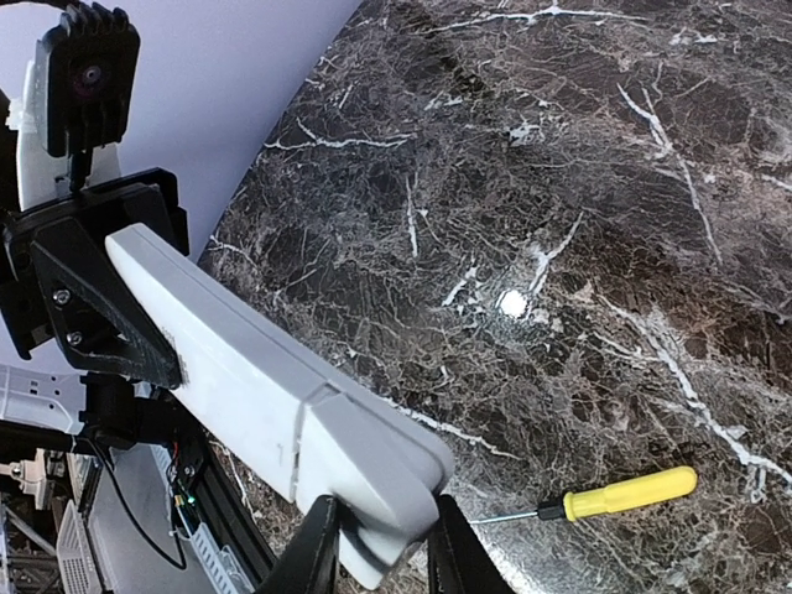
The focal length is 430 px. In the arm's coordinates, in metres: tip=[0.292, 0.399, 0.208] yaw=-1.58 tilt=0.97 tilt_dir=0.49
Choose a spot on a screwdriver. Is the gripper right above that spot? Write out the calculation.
Screwdriver: at (672, 483)
Where the gripper would land: (385, 513)
Offset right in the picture ≈ 0.071 m
Offset up in the picture ≈ -0.017 m, after correcting for the viewing angle (in raw pixels, the point is above the landing spot)
Picture right, in the arm's axes = (cos(yaw), sin(yaw)) = (cos(-1.58), sin(-1.58)) = (-0.009, -1.000)
Picture up, in the arm's axes = (-sin(yaw), cos(yaw)) = (1.000, -0.009)
Move = offset right × picture right + offset up × picture up = 0.071 × (-0.009, -1.000) + (-0.017) × (1.000, -0.009) = (-0.018, -0.071) m
Goal = tip + move = (0.292, 0.399) + (-0.018, -0.071) = (0.274, 0.328) m
Distance to move = √((-0.018)² + (-0.071)²) = 0.073 m
Lined up (within 0.02 m)? 0.073 ≥ 0.02, so no
